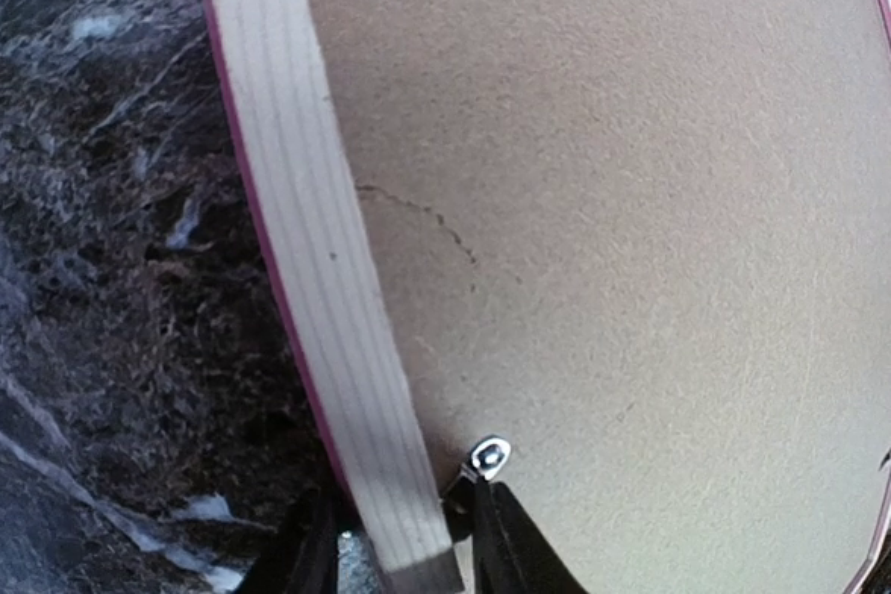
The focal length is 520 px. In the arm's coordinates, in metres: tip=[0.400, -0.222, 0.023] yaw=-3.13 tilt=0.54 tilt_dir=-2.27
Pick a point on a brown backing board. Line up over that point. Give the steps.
Brown backing board: pixel (615, 132)
Where the gripper would land: (405, 507)
Error right in the picture ≈ 0.052 m
Error up in the picture ≈ 0.074 m
Picture right, in the arm's axes = (cos(yaw), sin(yaw)) = (cos(-3.13), sin(-3.13)) = (-1.000, -0.012)
Picture up, in the arm's axes = (-sin(yaw), cos(yaw)) = (0.012, -1.000)
Move = error right · picture right + error up · picture up = 0.052 · (-1.000, -0.012) + 0.074 · (0.012, -1.000) = (-0.051, -0.075) m
Target = tip + move = (0.400, -0.222) + (-0.051, -0.075) = (0.349, -0.297) m
Length of the move = √((-0.051)² + (-0.075)²) = 0.091 m
Lined up before moving (within 0.02 m)? 0.091 ≥ 0.02, so no
